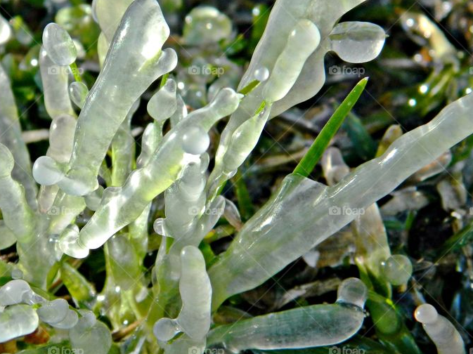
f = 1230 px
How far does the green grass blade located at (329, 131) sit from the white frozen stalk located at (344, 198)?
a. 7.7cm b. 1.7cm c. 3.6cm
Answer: b.
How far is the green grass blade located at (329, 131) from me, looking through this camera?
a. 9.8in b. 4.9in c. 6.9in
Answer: a.
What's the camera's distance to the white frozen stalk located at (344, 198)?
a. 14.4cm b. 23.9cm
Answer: b.
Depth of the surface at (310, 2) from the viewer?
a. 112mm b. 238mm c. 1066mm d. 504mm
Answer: b.
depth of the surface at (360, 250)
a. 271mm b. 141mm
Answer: a.
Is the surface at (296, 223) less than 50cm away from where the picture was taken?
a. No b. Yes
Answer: b.
